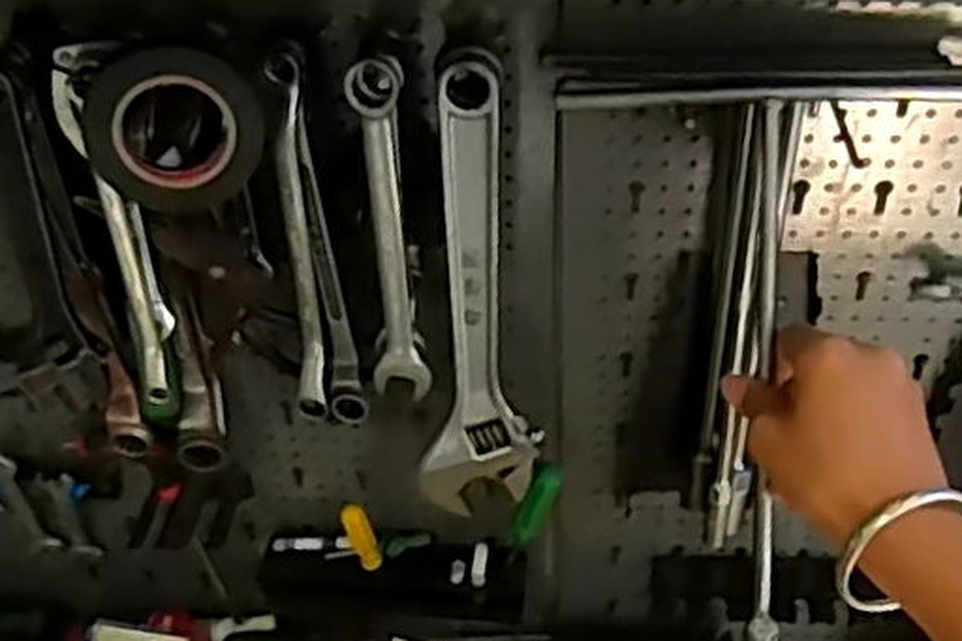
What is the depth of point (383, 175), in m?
0.57
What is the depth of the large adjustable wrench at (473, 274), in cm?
60.5
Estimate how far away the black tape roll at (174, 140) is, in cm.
50.7
